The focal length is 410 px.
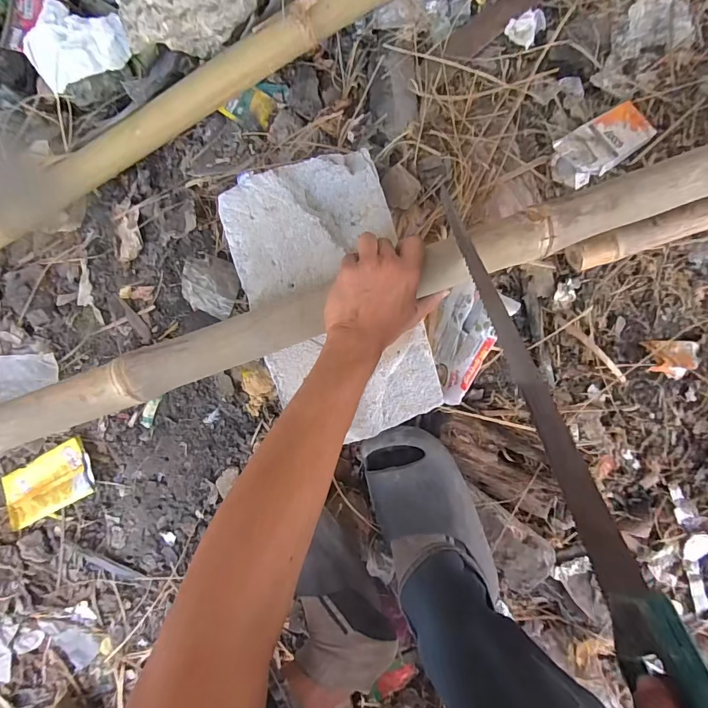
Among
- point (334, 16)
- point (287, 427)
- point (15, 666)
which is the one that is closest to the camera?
point (287, 427)

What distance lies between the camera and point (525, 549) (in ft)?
1.764

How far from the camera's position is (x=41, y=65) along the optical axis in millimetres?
593

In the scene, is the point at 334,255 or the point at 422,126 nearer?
the point at 334,255

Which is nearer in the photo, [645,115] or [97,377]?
[97,377]

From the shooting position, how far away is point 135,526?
1.976 feet

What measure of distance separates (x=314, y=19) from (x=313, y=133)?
0.411 ft

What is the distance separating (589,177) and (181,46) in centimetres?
57.1

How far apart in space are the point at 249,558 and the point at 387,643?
1.196 feet

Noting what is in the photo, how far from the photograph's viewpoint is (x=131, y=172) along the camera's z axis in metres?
0.627

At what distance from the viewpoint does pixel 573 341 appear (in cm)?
56.5

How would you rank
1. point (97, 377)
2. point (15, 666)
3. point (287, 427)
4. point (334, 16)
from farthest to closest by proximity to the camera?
point (15, 666) > point (334, 16) > point (97, 377) > point (287, 427)

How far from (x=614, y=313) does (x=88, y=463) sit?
0.784 m

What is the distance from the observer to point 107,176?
601 mm

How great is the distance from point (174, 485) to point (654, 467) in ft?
2.247

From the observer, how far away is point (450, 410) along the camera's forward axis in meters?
0.560

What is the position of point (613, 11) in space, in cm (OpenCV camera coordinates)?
(33.3, -44.0, 56.1)

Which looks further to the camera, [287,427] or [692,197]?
[692,197]

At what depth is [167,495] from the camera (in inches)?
23.73

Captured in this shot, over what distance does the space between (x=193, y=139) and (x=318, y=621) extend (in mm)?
699

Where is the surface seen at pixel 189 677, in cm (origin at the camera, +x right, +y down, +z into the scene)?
(-9.0, 17.7, 21.1)

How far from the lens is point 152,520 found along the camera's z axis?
600mm

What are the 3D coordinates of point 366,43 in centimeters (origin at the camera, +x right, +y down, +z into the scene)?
(1.5, -43.5, 59.0)
